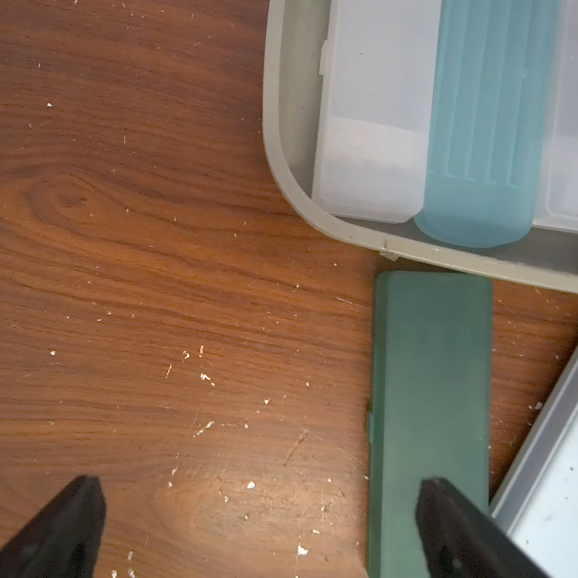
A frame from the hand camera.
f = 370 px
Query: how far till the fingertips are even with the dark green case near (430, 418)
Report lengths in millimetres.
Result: 106
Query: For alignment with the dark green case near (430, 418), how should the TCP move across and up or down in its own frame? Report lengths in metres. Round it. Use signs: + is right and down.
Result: [0.11, 0.10]
